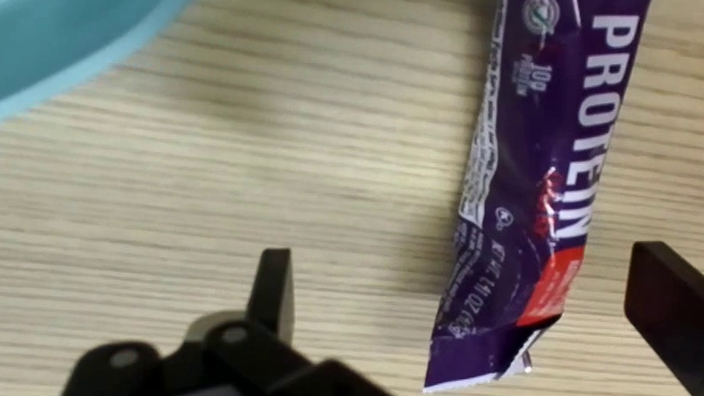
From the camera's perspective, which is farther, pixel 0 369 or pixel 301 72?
pixel 0 369

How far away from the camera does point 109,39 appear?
124mm

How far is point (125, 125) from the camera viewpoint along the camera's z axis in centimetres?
16.7

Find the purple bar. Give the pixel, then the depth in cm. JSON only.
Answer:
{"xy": [552, 113], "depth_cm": 15.2}

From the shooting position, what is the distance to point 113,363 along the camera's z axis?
0.340ft

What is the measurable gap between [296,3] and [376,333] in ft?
0.400

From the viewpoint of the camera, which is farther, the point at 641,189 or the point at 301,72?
the point at 641,189

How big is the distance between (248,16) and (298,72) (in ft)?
0.063

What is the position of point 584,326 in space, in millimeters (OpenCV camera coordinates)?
(89, 49, 240)

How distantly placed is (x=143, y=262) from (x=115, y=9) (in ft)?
0.292

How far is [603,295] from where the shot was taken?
9.11 inches

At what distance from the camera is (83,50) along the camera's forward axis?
0.126 m

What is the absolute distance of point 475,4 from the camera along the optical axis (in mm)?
163

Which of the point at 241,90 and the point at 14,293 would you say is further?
the point at 14,293

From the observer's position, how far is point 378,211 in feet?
0.640

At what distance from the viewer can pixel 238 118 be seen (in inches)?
6.70

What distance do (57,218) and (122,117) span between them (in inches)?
1.53

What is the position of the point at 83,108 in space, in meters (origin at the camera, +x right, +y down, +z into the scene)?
(-0.070, -0.023, 0.162)
